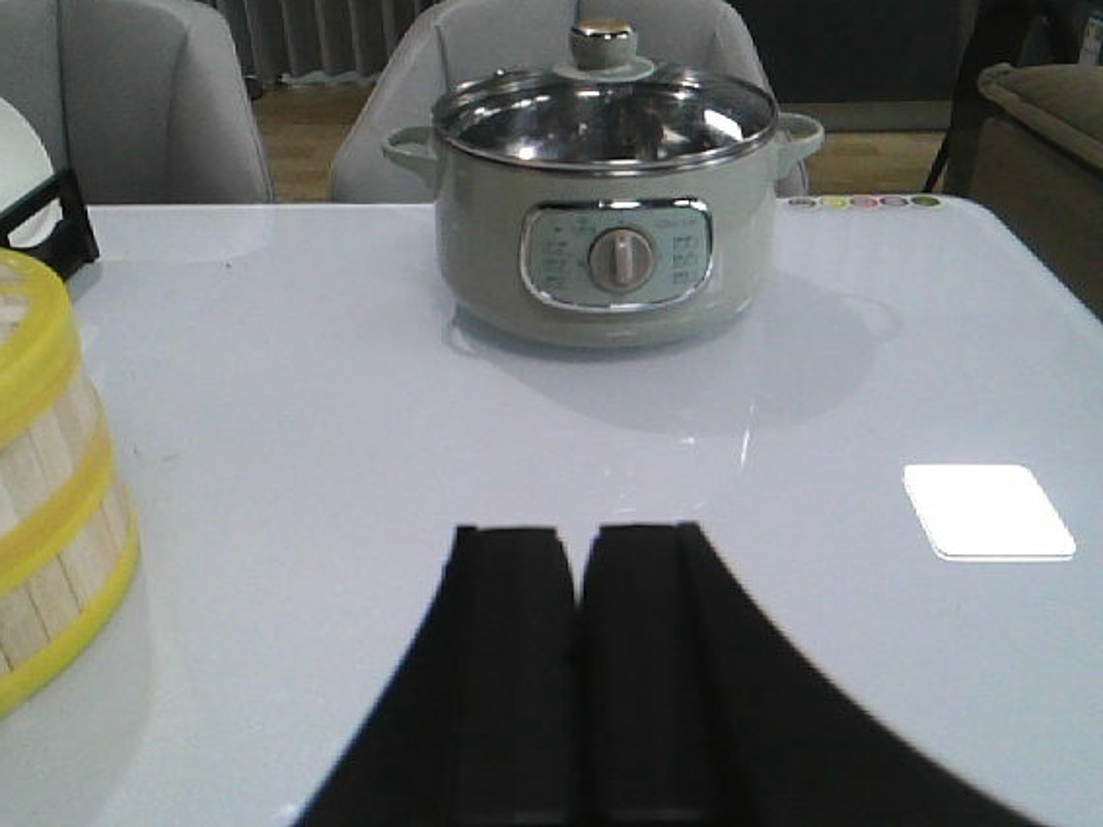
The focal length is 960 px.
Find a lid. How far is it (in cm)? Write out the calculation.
Location: (615, 111)
Edges: (444, 97), (771, 97)
Span in the image = 771 - 444 = 327 px
True span ~ 23.2 cm
Depth = focal length * true span / span in the image = 960 * 23.2 / 327 = 68.1 cm
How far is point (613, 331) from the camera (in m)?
0.619
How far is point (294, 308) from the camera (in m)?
0.717
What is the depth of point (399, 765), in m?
0.074
